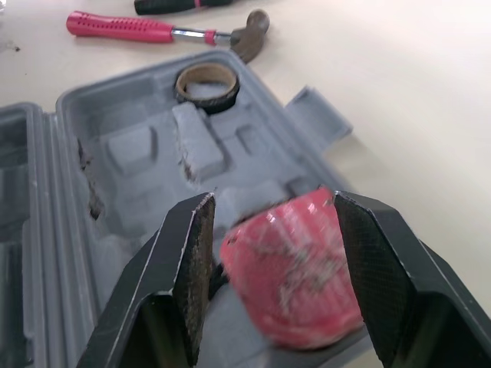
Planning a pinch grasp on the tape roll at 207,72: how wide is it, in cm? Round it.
4 cm
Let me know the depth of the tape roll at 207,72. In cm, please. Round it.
21 cm
